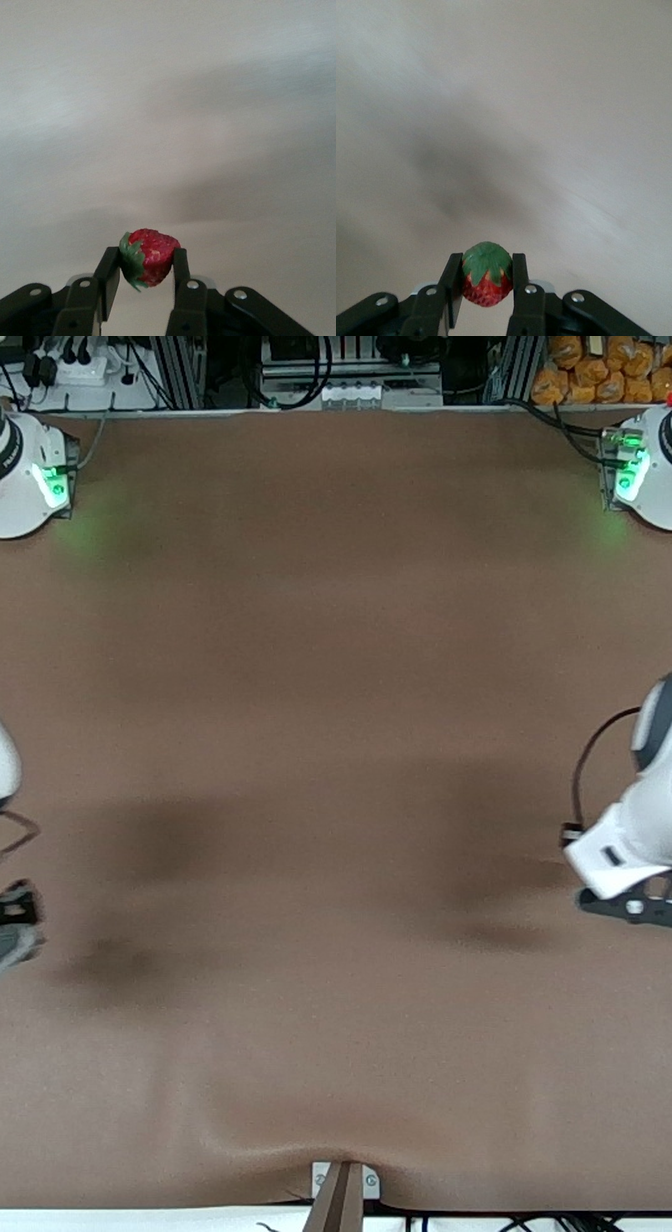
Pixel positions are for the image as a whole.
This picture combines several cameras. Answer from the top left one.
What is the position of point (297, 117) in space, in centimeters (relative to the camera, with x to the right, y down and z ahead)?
(9.9, -3.9, 20.9)

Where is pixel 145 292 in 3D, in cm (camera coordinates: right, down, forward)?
(-2.1, 11.4, 24.5)

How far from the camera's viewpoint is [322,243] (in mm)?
235

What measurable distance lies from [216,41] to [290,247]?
17.9 centimetres

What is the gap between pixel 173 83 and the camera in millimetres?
203

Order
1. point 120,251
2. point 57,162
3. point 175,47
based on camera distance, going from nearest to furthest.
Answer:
1. point 120,251
2. point 175,47
3. point 57,162

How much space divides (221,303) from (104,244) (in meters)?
0.145

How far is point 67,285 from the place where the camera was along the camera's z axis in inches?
4.80

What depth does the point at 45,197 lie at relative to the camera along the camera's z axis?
8.83 inches

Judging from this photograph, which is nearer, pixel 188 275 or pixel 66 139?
pixel 188 275

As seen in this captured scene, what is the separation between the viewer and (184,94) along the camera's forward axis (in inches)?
8.06

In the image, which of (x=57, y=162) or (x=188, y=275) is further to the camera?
(x=57, y=162)

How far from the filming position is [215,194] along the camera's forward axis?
0.733 feet

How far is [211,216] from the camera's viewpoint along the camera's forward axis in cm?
22.8

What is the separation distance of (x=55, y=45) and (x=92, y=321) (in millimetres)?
187

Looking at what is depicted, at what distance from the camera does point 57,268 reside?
24.0 centimetres

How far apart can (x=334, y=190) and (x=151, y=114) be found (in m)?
0.160

